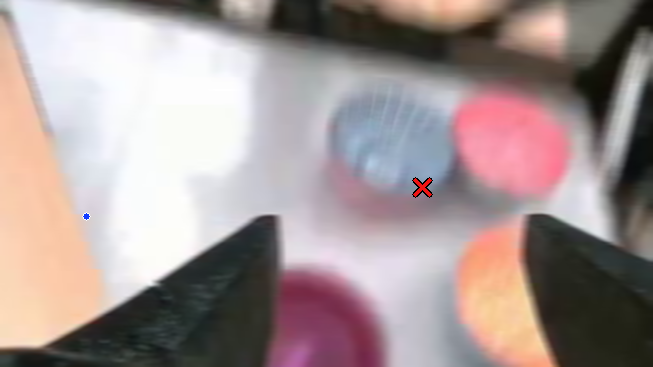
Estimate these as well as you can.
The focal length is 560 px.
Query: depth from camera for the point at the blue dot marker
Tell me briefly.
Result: Maybe 461 mm.
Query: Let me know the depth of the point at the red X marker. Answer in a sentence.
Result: Its depth is about 524 mm.
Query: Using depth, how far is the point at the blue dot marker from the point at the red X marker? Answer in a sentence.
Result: That's roughly 293 mm.
